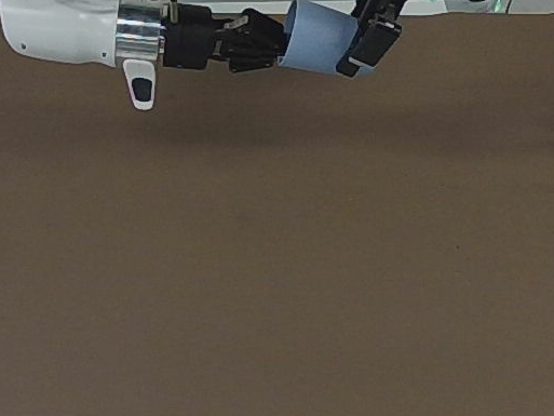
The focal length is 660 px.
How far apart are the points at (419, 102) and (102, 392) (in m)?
0.68
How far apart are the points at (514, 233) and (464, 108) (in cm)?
23.8
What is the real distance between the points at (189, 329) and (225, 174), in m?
0.25
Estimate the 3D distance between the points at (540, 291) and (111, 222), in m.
0.62
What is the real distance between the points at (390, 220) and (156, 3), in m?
0.49
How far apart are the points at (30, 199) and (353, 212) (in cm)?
48.9
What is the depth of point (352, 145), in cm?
107.5
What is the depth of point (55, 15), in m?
0.71
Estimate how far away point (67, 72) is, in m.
1.15
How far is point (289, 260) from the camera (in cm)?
95.3
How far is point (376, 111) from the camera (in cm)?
111.2
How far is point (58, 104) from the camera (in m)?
1.11
